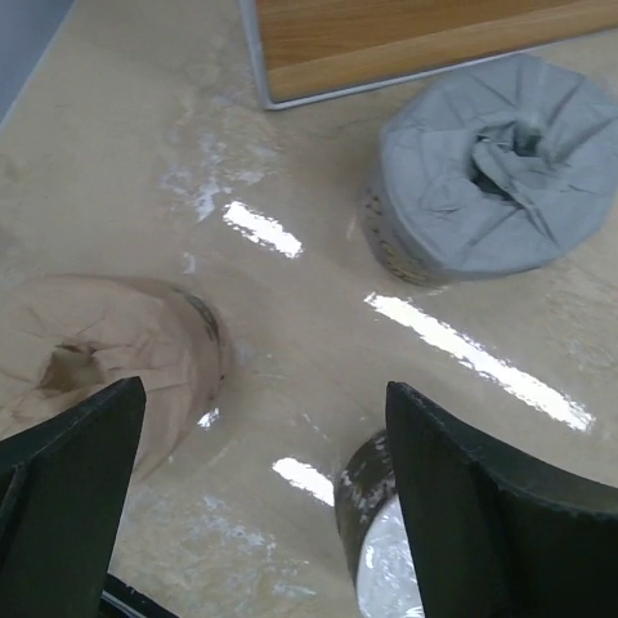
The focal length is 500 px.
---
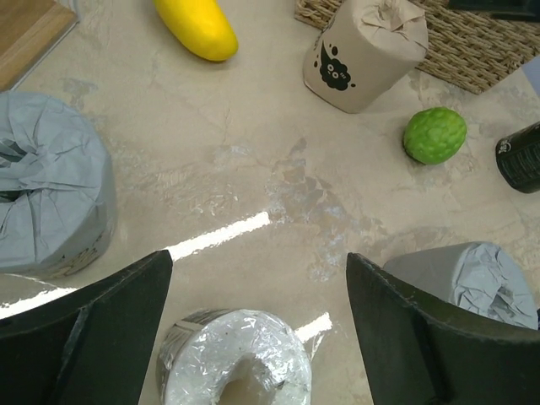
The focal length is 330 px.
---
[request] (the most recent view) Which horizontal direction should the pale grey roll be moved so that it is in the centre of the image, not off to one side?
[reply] right
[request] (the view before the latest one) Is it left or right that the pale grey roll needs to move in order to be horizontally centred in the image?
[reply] left
